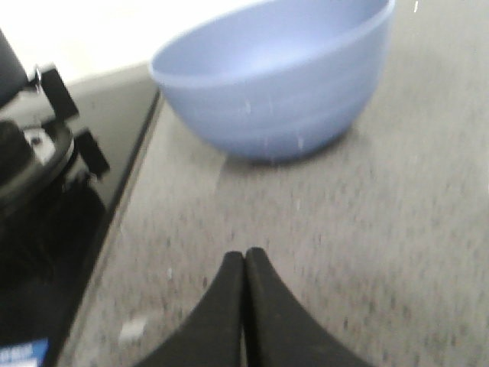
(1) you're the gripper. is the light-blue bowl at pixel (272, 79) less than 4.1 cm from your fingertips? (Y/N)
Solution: N.
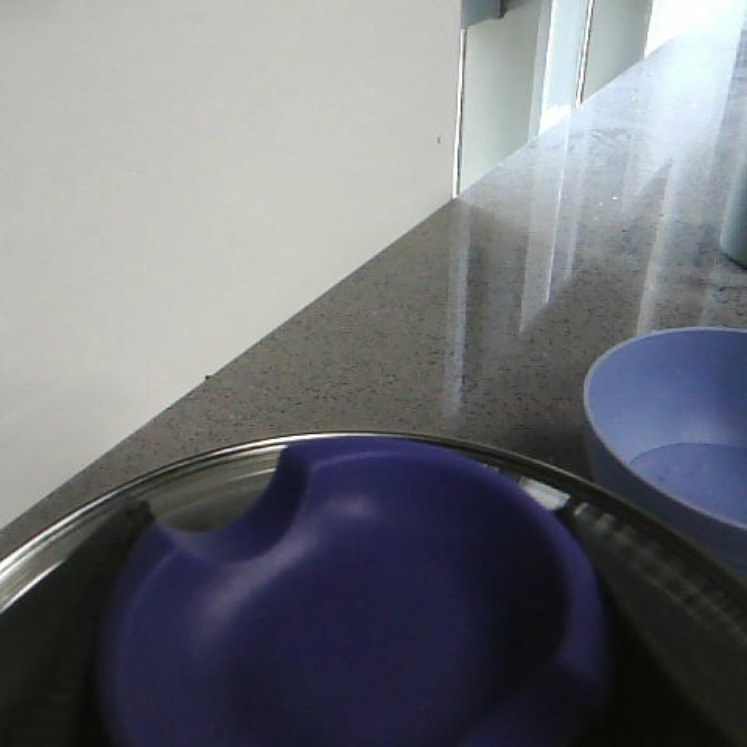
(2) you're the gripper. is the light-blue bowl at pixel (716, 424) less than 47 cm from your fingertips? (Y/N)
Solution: Y.
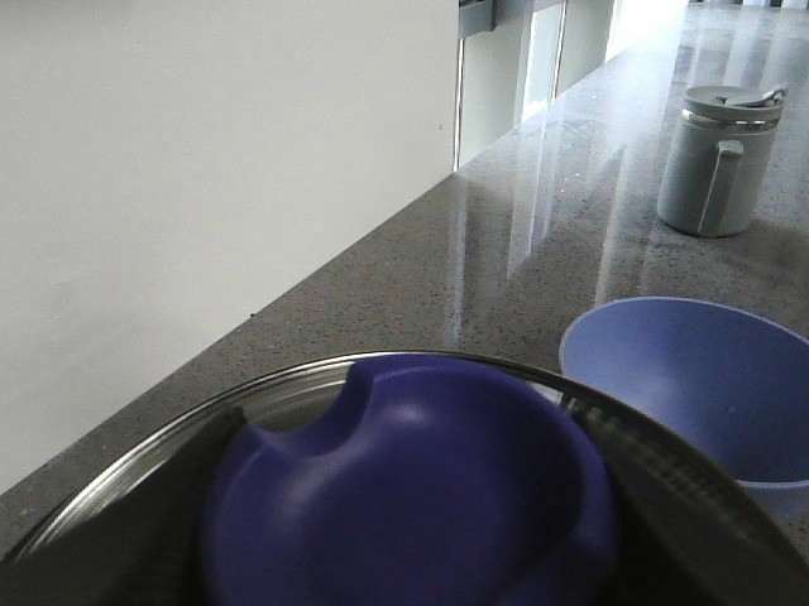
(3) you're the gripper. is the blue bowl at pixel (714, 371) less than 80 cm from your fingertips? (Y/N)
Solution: Y.
